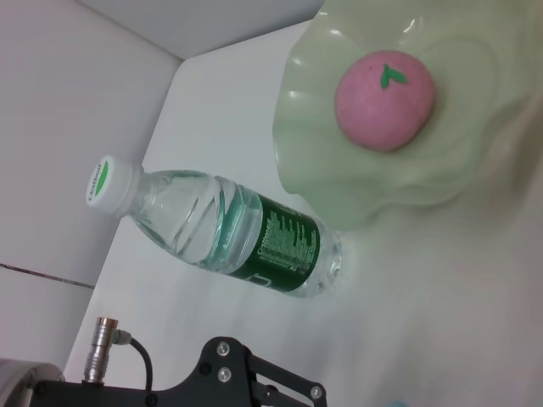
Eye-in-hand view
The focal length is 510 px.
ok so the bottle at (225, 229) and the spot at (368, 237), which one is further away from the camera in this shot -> spot at (368, 237)
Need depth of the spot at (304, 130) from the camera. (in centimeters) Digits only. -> 39.4
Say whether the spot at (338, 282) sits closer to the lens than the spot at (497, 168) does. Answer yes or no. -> no
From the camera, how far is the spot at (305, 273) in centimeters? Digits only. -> 35.1
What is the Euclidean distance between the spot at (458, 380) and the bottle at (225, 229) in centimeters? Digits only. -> 15.6
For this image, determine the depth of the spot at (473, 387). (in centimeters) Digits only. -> 27.4
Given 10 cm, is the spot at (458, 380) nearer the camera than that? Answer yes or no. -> no
